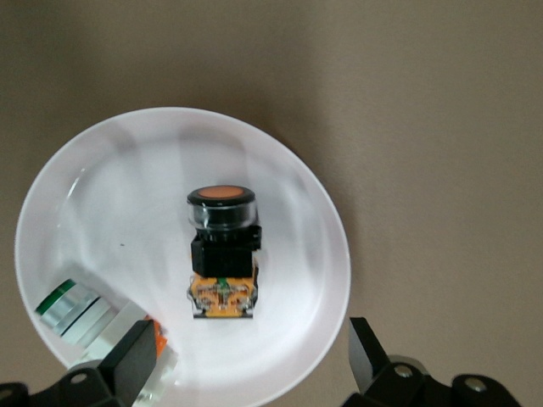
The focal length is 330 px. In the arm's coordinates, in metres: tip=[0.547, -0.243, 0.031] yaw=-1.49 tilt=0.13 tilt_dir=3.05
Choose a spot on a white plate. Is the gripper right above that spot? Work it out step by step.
White plate: pixel (288, 254)
Where the gripper would land: (253, 312)
Error right in the picture ≈ 0.020 m
Error up in the picture ≈ 0.022 m
Picture right, in the arm's axes = (cos(yaw), sin(yaw)) = (cos(-1.49), sin(-1.49)) = (0.081, -0.997)
Picture up, in the arm's axes = (-sin(yaw), cos(yaw)) = (0.997, 0.081)
Move = error right × picture right + error up × picture up = 0.020 × (0.081, -0.997) + 0.022 × (0.997, 0.081) = (0.024, -0.018) m
Target = tip + move = (0.547, -0.243) + (0.024, -0.018) = (0.571, -0.261) m
Distance to move = √(0.024² + (-0.018)²) = 0.030 m
Lined up (within 0.02 m)? 0.030 ≥ 0.02, so no
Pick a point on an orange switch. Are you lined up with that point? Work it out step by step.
Orange switch: pixel (223, 246)
Where the gripper would land: (253, 312)
Error right in the picture ≈ -0.013 m
Error up in the picture ≈ 0.038 m
Picture right, in the arm's axes = (cos(yaw), sin(yaw)) = (cos(-1.49), sin(-1.49)) = (0.081, -0.997)
Picture up, in the arm's axes = (-sin(yaw), cos(yaw)) = (0.997, 0.081)
Move = error right × picture right + error up × picture up = -0.013 × (0.081, -0.997) + 0.038 × (0.997, 0.081) = (0.037, 0.016) m
Target = tip + move = (0.547, -0.243) + (0.037, 0.016) = (0.584, -0.227) m
Distance to move = √(0.037² + 0.016²) = 0.040 m
Lined up (within 0.02 m)? 0.040 ≥ 0.02, so no
